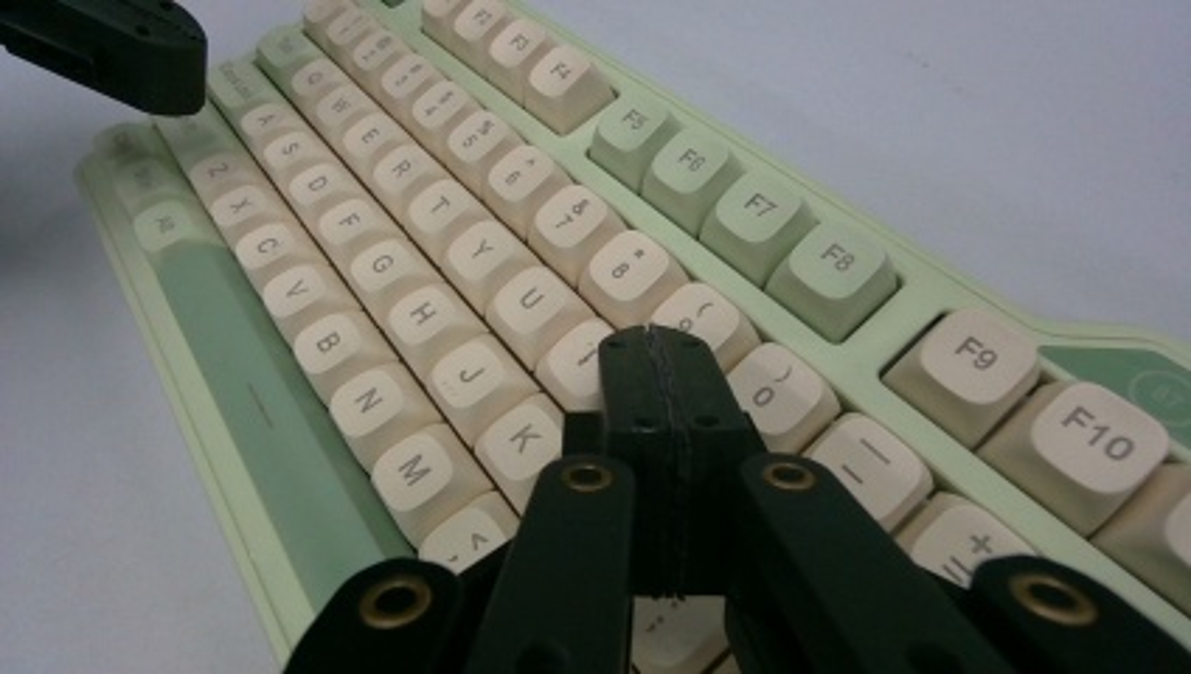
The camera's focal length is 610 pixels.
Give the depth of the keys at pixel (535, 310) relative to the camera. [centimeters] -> 12.5 centimeters or so.
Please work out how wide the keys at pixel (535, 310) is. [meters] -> Maybe 0.017 meters.
